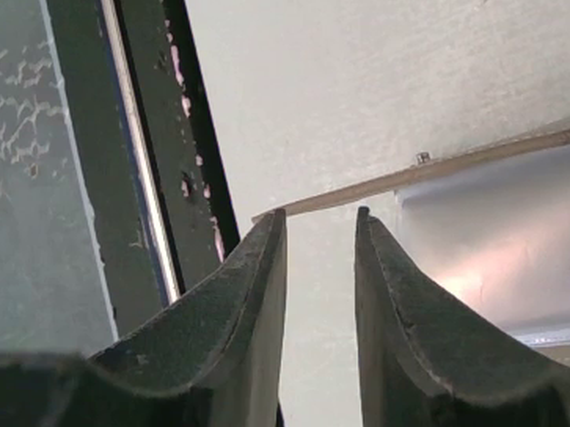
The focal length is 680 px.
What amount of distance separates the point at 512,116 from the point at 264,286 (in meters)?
0.163

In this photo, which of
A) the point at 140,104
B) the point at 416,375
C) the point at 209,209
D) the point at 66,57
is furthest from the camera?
the point at 66,57

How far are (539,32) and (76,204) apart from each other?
333mm

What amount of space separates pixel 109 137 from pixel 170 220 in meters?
0.071

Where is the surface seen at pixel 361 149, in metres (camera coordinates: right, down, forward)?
(0.033, -0.027, 0.286)

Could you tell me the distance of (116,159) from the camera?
416 mm

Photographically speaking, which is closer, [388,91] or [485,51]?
[485,51]

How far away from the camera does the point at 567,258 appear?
226 mm

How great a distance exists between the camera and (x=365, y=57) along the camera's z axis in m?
0.276

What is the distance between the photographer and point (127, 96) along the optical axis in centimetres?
40.0

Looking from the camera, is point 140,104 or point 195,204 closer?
point 195,204

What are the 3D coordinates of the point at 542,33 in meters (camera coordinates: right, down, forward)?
(0.088, -0.061, 0.221)

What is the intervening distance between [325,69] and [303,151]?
0.040 meters

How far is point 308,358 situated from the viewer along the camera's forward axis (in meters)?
0.332

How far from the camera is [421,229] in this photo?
0.876 feet

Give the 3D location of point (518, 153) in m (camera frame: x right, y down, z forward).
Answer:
(0.083, -0.021, 0.234)

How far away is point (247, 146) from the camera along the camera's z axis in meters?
0.338

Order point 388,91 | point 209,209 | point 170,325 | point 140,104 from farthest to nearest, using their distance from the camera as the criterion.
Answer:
point 140,104 → point 209,209 → point 388,91 → point 170,325

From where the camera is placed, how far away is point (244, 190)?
0.345 meters

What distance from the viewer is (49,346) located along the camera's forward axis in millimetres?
522

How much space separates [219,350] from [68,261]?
1.394 feet

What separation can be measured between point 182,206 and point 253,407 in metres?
0.305
